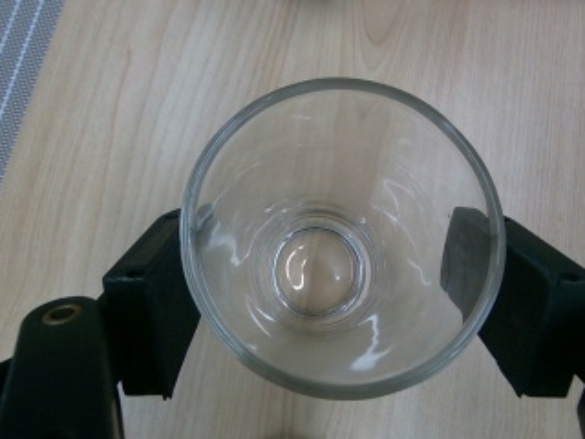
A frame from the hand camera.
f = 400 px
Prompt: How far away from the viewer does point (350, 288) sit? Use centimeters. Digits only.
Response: 17.5

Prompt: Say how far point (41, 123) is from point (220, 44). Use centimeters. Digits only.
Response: 10.3

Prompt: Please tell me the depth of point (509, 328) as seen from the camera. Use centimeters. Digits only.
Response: 8.1

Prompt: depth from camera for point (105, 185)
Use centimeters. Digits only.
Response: 20.1

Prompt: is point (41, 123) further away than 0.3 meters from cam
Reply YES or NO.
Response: NO

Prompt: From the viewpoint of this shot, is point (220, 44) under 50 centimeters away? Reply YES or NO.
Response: YES

